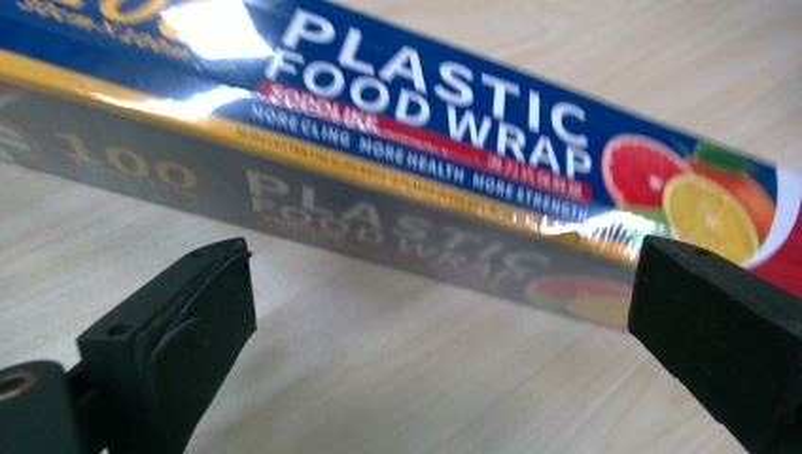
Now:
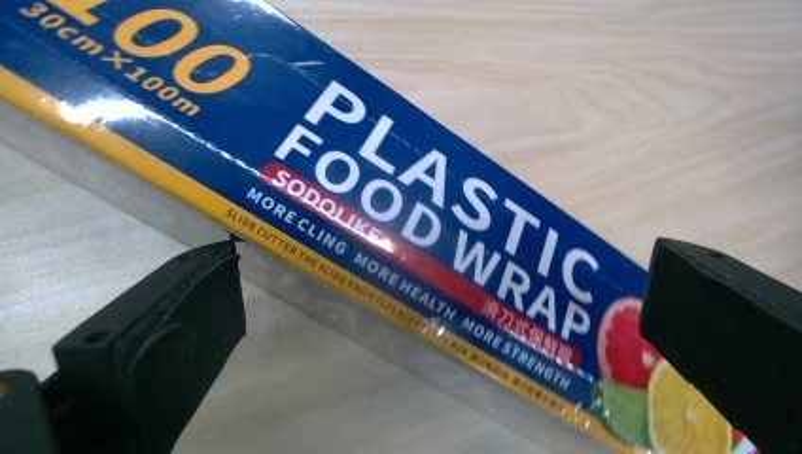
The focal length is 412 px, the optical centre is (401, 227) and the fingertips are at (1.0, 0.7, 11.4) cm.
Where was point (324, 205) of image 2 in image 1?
[320, 106]
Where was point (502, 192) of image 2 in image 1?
[476, 68]
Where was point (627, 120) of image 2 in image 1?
[589, 17]
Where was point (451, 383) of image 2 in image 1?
[486, 268]
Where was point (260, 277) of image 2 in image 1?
[284, 217]
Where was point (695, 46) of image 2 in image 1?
out of view
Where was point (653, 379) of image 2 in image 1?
[666, 197]
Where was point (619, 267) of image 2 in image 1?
[606, 112]
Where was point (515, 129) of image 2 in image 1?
[488, 47]
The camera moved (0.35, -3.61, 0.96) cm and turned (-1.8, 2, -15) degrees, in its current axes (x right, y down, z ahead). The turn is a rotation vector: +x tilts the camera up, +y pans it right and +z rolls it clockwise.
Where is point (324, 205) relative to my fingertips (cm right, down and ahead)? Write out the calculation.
In image 1: (320, 106)
Lens distortion: small
Corrected for the turn = (320, 106) rotated by (1.8, -2, 15) degrees = (341, 72)
Disparity in y = 72 − 205 = -133 px
Pixels from centre = 72 − 227 = -155 px
Depth = (focal length × move down − pixels from centre × move ahead) / disparity = (412 × (-3.61) − (-155) × 0.96) / (-133) = (-1487.32 − (-148.8)) / (-133) = -1338.52 / (-133) = 10.1 cm
Right of the camera = (x − centre x) × depth / focal length = (324 − 401) × 10.1 / 412 = -1.9 cm
Down from the camera = (y − centre y) × depth / focal length = (205 − 227) × 10.1 / 412 = -0.5 cm
From the fingertips = (right, down, depth) − fingertips = (-1.9, -0.5, 10.1) − (1.0, 0.7, 11.4) = (-2.9, -1.2, -1.3) cm
Would closing now pinch that exact spot? maybe
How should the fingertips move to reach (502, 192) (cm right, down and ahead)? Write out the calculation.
In image 1: (476, 68)
Lens distortion: small
Corrected for the turn = (476, 68) rotated by (1.8, -2, 15) degrees = (503, 78)
Disparity in y = 78 − 192 = -114 px
Pixels from centre = 78 − 227 = -149 px
Depth = (focal length × move down − pixels from centre × move ahead) / disparity = (412 × (-3.61) − (-149) × 0.96) / (-114) = (-1487.32 − (-143.04)) / (-114) = -1344.28 / (-114) = 11.8 cm
Right of the camera = (x − centre x) × depth / focal length = (502 − 401) × 11.8 / 412 = 2.9 cm
Down from the camera = (y − centre y) × depth / focal length = (192 − 227) × 11.8 / 412 = -1.0 cm
From the fingertips = (right, down, depth) − fingertips = (2.9, -1.0, 11.8) − (1.0, 0.7, 11.4) = (1.9, -1.7, 0.4) cm
Would closing now pinch that exact spot? maybe
